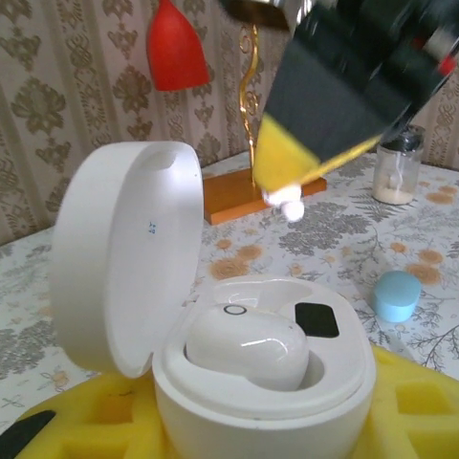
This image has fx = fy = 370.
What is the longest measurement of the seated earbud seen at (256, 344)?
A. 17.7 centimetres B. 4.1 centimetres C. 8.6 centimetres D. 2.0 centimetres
D. 2.0 centimetres
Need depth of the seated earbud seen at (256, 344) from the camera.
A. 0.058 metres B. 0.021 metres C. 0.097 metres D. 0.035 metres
A. 0.058 metres
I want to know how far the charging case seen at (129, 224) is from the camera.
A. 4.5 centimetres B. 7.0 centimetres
B. 7.0 centimetres
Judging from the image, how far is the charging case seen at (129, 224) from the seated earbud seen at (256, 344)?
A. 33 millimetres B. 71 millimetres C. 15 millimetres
A. 33 millimetres
